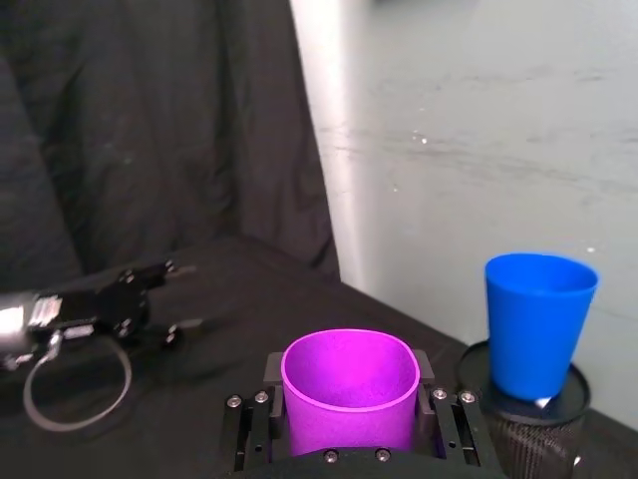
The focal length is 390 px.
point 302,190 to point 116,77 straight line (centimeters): 44.1
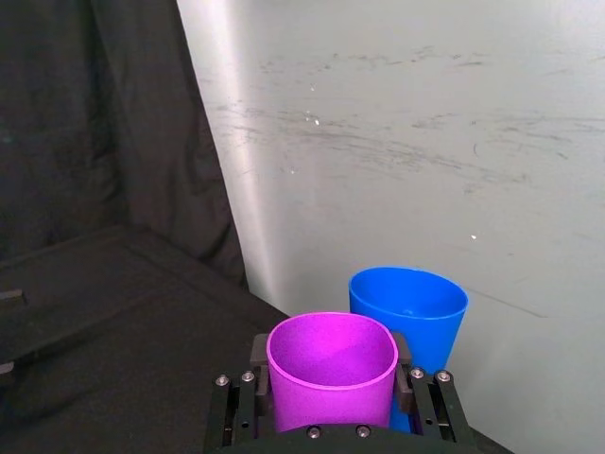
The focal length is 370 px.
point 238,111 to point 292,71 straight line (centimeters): 22.5
